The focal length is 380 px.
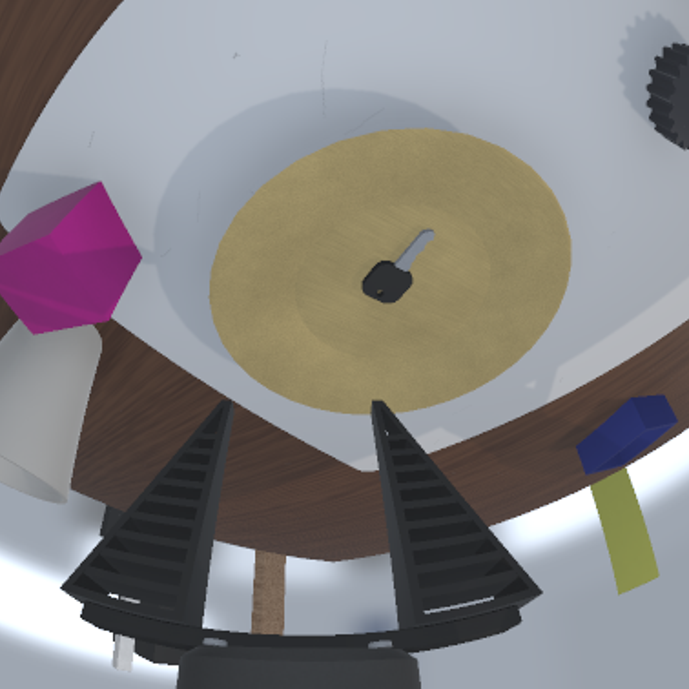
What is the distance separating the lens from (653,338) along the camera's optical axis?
0.829 ft

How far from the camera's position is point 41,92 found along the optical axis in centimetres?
9.3

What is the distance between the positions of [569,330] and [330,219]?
0.187m

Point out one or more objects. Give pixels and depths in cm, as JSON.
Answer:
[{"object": "block", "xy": [64, 263], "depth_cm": 11.0}, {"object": "gear", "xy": [677, 99], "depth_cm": 9.5}, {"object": "key", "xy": [394, 274], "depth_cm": 17.3}, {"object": "tray", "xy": [624, 431], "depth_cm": 33.6}, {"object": "cup", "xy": [26, 409], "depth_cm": 13.4}, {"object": "plate", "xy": [363, 221], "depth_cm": 15.4}]

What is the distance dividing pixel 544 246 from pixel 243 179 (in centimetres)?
13.9

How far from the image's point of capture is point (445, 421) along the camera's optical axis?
30.4 centimetres

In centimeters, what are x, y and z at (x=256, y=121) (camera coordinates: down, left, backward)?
(-8.3, 3.2, -12.0)

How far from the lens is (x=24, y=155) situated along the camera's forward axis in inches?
4.38

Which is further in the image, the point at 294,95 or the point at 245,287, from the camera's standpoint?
the point at 245,287

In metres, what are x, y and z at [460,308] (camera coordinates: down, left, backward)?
(-0.018, -0.063, -0.198)

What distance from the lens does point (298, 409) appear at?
10.73 inches

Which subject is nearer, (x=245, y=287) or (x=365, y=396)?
(x=245, y=287)

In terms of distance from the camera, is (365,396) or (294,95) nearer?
(294,95)

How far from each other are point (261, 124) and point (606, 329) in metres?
0.263

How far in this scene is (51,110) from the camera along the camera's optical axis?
9.9 centimetres

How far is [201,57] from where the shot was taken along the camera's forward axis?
98 mm

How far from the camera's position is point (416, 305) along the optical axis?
0.636ft

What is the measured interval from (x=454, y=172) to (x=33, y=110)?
0.600 feet
